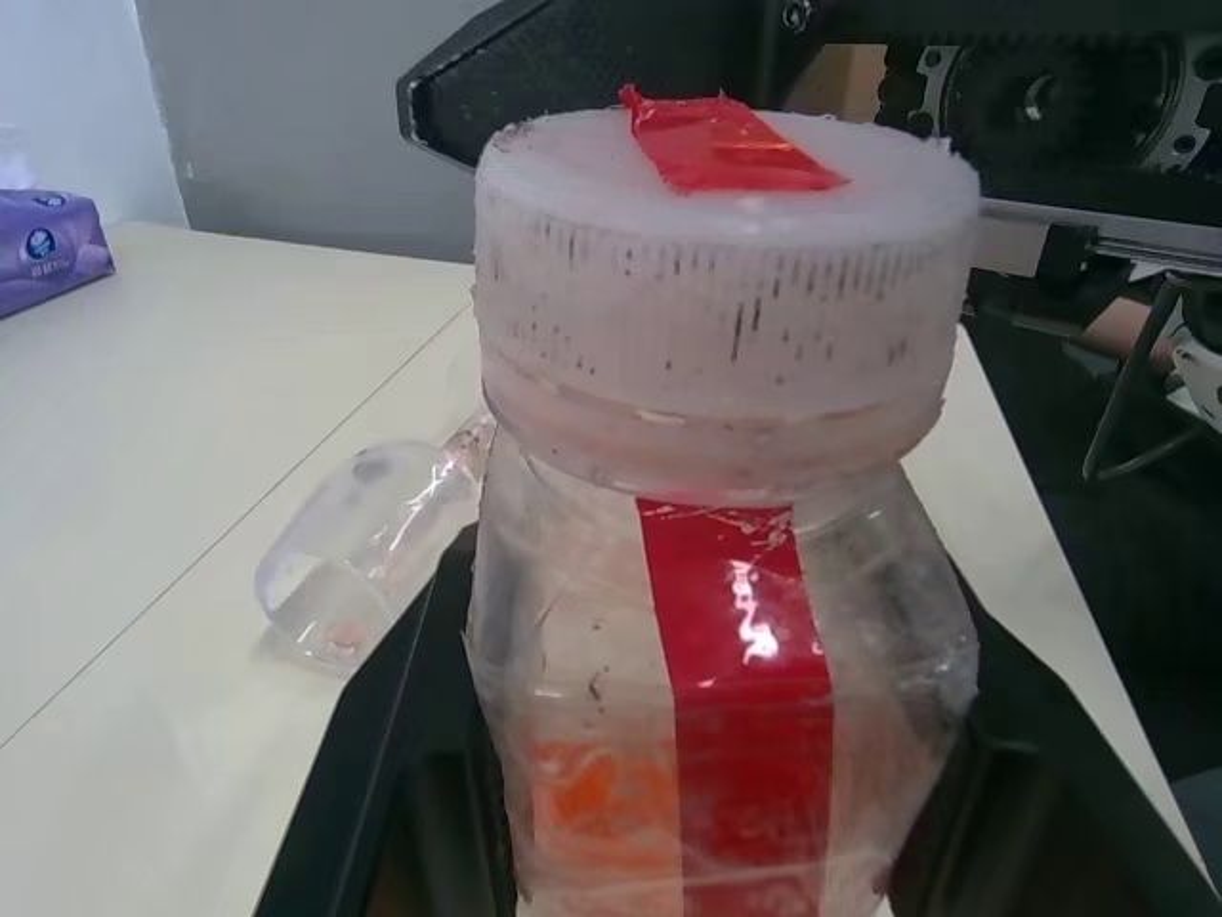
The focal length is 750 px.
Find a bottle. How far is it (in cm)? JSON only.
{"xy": [684, 768], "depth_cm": 5.9}
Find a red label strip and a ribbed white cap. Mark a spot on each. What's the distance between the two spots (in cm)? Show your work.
Red label strip: pixel (736, 621), depth: about 5.7 cm
Ribbed white cap: pixel (749, 344), depth: about 5.4 cm
Difference across the image: about 2.1 cm
Depth difference = 5.7 - 5.4 = 0.3 cm
Total distance = sqrt(difference across the image^2 + depth difference^2) = sqrt(2.1^2 + 0.3^2) = 2.1 cm
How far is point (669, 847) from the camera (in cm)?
6.2
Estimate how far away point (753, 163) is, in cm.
6.1
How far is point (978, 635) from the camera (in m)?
0.065
